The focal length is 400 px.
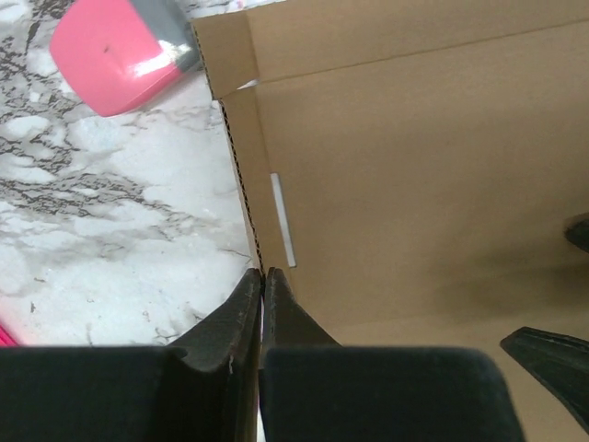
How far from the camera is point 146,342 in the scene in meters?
0.22

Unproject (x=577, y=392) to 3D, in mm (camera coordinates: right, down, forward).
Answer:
(104, 63, 147)

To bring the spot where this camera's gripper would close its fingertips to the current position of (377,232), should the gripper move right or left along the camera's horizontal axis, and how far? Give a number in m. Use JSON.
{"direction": "right", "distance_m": 0.051}

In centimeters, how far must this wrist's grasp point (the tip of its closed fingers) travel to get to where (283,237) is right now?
5.0

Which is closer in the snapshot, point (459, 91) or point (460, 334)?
point (459, 91)

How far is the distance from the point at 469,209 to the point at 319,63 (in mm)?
98

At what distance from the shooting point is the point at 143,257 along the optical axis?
20.5 centimetres

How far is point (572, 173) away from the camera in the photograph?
0.604ft

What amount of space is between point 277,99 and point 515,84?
4.02 inches

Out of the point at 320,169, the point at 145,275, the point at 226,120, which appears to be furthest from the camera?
the point at 145,275

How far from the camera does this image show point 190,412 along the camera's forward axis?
0.04 meters

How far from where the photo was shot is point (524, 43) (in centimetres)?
16.6

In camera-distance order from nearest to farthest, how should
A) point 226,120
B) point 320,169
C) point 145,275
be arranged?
point 226,120 → point 320,169 → point 145,275

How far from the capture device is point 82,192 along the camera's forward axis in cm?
19.3

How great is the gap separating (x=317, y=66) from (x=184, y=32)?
55 millimetres

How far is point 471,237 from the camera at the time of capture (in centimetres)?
19.6

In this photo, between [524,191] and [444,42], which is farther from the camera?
[524,191]

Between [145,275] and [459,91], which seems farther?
[145,275]

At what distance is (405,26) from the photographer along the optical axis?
0.16 meters

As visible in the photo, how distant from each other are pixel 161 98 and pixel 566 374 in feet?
0.64

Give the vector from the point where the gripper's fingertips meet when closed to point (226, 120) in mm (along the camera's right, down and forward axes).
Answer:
(-17, -62, 16)

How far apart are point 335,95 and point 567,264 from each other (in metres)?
0.14

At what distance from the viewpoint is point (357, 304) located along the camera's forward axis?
0.21 metres

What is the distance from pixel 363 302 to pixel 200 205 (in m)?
0.10

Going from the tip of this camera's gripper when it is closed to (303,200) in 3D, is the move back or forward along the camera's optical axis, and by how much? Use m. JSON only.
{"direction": "forward", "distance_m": 0.042}

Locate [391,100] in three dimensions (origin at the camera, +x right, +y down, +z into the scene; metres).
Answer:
(0.042, -0.052, 0.175)

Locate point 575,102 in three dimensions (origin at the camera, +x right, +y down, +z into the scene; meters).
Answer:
(0.121, -0.051, 0.174)
